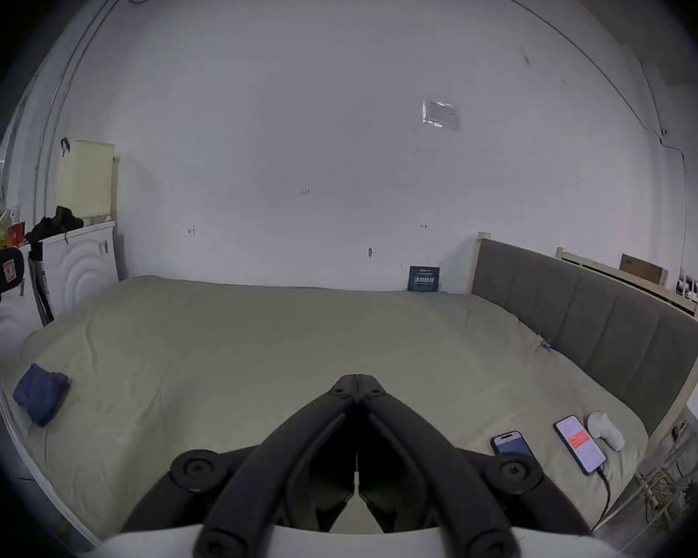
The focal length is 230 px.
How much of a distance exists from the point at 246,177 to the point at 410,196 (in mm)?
819

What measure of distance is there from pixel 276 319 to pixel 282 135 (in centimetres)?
85.5

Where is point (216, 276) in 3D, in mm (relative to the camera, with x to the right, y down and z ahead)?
(-722, -9, 1117)

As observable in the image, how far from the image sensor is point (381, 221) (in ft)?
3.597

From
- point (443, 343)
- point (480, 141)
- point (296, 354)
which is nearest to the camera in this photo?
point (296, 354)

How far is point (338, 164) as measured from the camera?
1.003 meters

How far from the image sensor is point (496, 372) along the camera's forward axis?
492mm

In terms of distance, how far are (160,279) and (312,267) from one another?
0.900 m

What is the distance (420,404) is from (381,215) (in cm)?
88.1

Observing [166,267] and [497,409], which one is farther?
[166,267]

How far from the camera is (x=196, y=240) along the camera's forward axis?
1.056 m

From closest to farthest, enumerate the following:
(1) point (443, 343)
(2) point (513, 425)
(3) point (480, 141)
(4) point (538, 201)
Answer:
1. (2) point (513, 425)
2. (1) point (443, 343)
3. (3) point (480, 141)
4. (4) point (538, 201)

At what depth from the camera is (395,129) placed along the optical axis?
95.9 centimetres

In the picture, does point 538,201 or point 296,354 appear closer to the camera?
point 296,354

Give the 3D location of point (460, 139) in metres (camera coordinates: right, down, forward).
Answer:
(0.586, -0.747, 0.978)

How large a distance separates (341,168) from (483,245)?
82.2 cm

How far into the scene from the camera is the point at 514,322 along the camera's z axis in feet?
2.319

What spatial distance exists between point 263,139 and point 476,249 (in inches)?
49.37

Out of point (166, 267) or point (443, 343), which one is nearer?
point (443, 343)

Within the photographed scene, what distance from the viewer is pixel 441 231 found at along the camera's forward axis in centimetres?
112.4

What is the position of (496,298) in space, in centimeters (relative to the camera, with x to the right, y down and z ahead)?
(66.9, 9.1, 89.8)

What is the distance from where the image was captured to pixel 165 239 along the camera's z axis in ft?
3.406

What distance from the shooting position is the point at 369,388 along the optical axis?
8.7 cm
